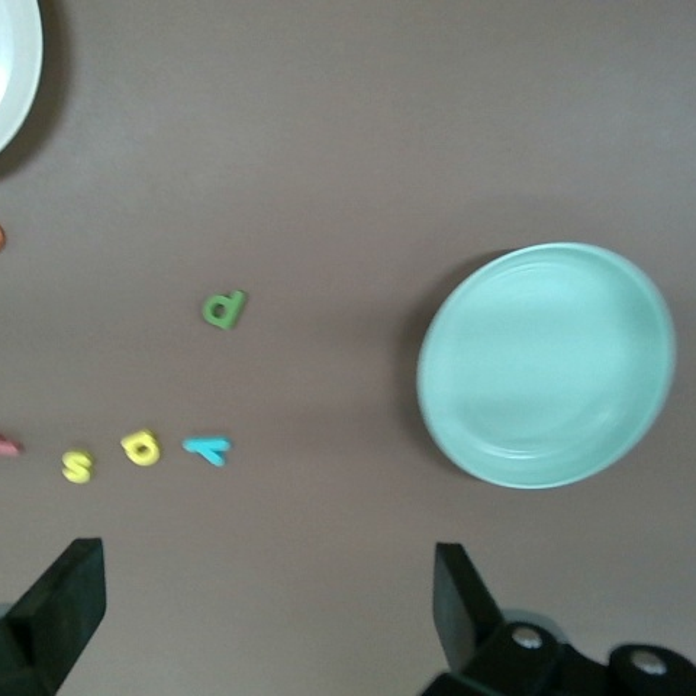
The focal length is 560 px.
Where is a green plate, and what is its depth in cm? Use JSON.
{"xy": [547, 363], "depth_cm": 45.3}
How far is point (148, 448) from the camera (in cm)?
46.2
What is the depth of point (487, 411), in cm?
46.1
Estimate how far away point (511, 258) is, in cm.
41.4
